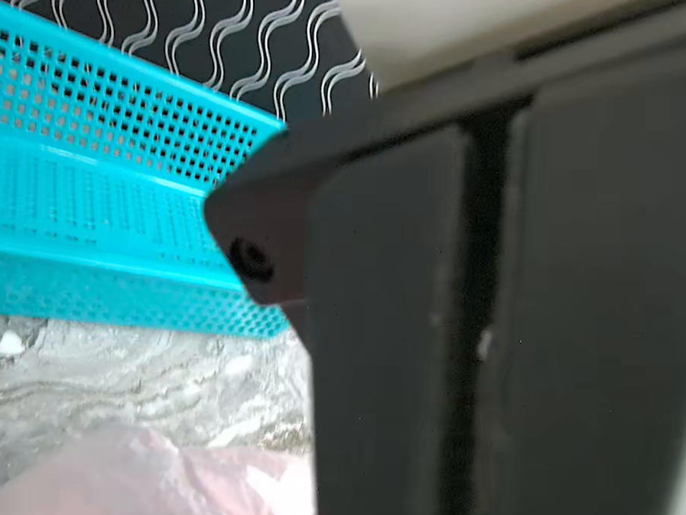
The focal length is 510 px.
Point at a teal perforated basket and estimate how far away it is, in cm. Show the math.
Pixel: (37, 157)
Edge pixels: (56, 317), (82, 37)
Size in pixels = √((82 - 56)² + (317 - 37)²) = 281 px
Real size ≈ 24.2 cm
Depth = focal length · real size / size in pixels = 510 · 24.2 / 281 = 43.9 cm
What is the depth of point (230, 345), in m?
0.49
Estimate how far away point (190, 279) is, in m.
0.37
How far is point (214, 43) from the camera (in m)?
0.56
